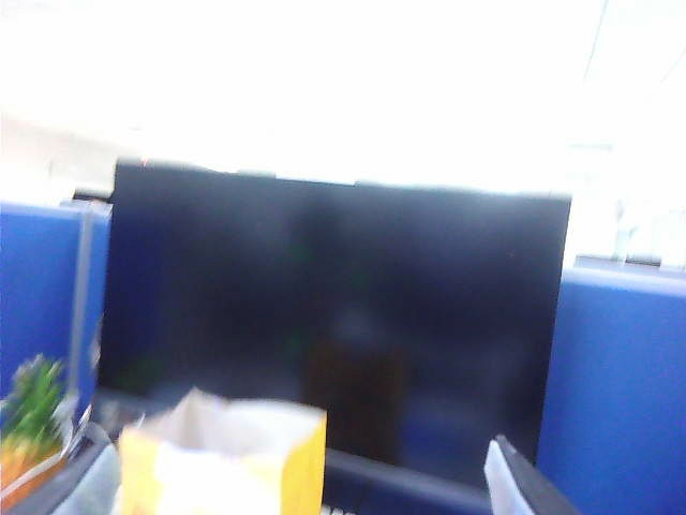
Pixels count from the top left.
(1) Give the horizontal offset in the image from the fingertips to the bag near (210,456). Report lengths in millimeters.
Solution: left 103
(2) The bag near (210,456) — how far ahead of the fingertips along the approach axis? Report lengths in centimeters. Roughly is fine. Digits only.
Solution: 18
